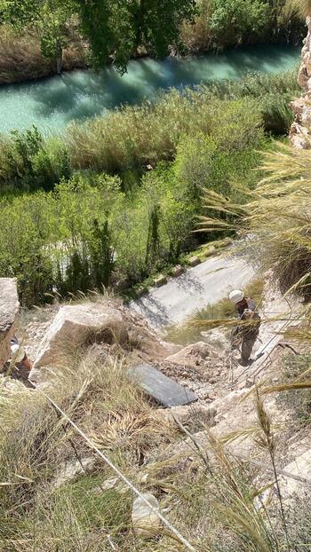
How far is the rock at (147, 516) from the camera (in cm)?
293.6
